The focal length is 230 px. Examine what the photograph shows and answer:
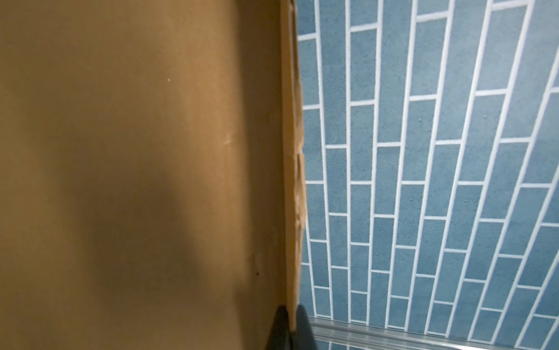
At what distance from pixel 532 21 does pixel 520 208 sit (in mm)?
246

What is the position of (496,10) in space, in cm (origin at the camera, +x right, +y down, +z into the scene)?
(26.1, -18.5, 27.9)

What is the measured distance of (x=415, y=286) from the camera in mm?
461

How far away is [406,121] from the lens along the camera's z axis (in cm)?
35.2

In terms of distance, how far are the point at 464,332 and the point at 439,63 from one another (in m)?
0.512

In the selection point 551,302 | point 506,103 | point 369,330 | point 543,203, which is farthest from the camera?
point 369,330

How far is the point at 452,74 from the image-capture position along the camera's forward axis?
0.314m

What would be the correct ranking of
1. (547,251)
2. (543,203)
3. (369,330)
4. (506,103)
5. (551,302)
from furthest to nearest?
(369,330) > (551,302) > (547,251) > (543,203) > (506,103)

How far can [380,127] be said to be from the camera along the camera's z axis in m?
0.365

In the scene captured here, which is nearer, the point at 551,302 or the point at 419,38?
the point at 419,38

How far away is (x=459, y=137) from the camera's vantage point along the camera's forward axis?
340 mm

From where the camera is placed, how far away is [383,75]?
338 mm

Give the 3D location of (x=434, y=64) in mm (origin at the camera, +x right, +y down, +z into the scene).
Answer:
(210, -140, 316)

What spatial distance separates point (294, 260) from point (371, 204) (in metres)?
0.367

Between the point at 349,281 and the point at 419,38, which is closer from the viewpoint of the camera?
the point at 419,38

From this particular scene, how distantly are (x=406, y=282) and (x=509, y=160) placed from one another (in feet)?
0.894

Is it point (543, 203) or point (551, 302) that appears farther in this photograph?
point (551, 302)

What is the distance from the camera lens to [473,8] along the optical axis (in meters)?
0.284

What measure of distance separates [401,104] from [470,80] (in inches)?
3.43

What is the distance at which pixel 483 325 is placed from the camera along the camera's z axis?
1.486 ft

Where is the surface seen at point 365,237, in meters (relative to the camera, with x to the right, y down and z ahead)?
(0.168, 0.114, 0.448)

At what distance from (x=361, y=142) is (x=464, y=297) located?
1.185ft

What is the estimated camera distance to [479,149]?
0.338 m
